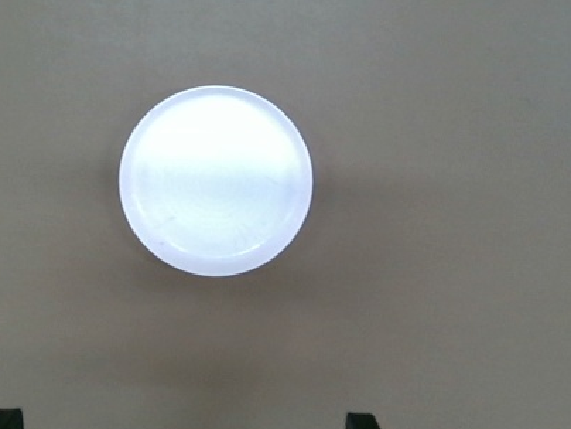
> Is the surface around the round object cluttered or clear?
Clear
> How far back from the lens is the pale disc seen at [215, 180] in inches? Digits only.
20.7
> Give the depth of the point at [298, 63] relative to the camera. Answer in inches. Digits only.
20.4
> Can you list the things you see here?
White round lid or dish, brownish-grey surface, dark gripper tips
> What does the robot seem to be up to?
The gripper seems to be positioned over a surface, perhaps to pick up the round white object.
